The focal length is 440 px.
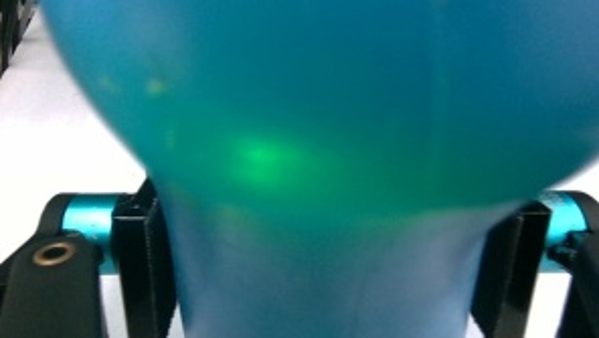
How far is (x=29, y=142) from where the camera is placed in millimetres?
248

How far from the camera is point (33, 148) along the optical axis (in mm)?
244

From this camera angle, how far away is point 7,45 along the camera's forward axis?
1.063 ft

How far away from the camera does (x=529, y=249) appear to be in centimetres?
7.9

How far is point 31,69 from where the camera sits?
1.027 feet

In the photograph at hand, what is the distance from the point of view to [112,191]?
0.219 meters

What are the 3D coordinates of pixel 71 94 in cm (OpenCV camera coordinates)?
(-15.7, -5.1, 28.8)

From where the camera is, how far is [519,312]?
0.082m

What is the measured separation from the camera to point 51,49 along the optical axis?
337mm

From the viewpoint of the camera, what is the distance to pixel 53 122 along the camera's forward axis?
10.38 inches
